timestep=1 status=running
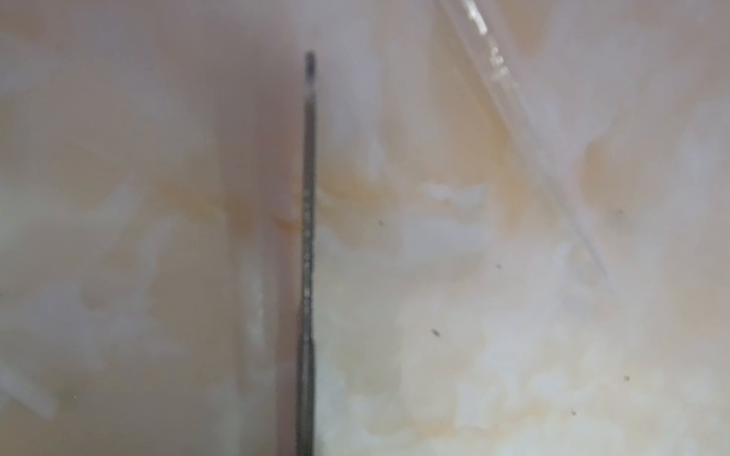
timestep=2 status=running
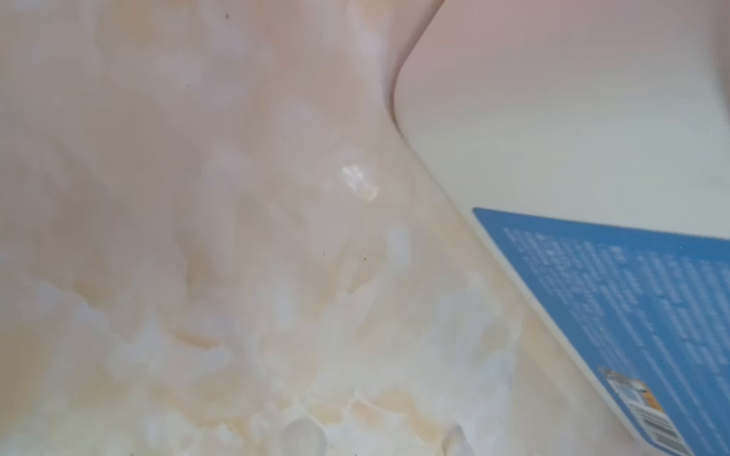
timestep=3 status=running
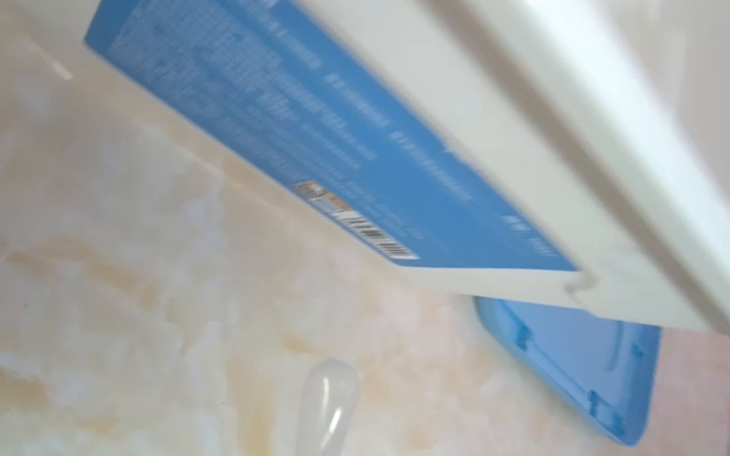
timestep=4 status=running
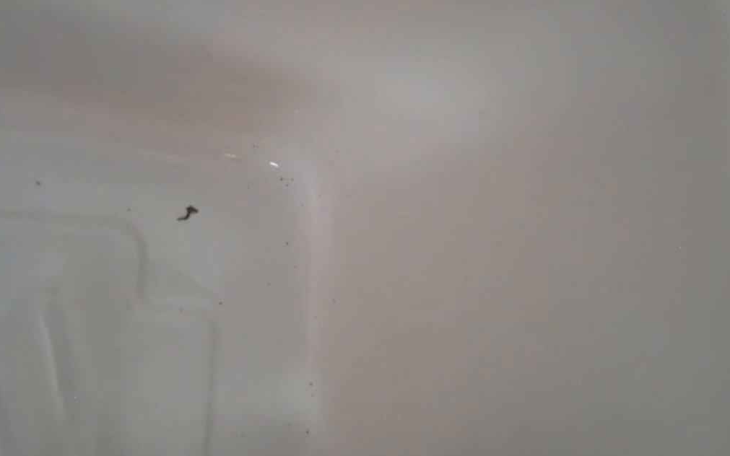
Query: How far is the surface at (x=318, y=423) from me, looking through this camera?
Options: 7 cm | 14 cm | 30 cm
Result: 14 cm
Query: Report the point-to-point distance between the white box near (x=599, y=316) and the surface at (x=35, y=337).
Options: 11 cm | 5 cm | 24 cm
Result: 11 cm
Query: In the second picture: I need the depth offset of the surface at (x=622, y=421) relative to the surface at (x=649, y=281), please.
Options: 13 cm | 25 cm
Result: 13 cm
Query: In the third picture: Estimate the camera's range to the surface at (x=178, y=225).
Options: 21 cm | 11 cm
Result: 21 cm
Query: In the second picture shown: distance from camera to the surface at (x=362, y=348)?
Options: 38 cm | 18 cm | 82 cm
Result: 18 cm
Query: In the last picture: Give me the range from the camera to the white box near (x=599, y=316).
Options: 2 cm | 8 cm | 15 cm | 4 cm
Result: 8 cm
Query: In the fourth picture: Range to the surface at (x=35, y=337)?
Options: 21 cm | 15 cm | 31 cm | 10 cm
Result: 10 cm
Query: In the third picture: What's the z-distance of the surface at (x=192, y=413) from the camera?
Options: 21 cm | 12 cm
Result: 21 cm
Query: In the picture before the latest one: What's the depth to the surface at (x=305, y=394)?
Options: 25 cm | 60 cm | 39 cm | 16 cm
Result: 25 cm
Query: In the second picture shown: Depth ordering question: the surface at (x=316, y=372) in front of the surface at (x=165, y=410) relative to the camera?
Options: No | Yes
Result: No
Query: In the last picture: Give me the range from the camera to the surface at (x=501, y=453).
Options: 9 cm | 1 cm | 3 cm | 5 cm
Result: 9 cm
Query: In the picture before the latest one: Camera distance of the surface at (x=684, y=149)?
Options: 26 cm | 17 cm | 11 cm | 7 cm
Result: 11 cm
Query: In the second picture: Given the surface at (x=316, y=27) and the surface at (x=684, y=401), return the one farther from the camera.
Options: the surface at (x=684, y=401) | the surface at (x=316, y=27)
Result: the surface at (x=684, y=401)
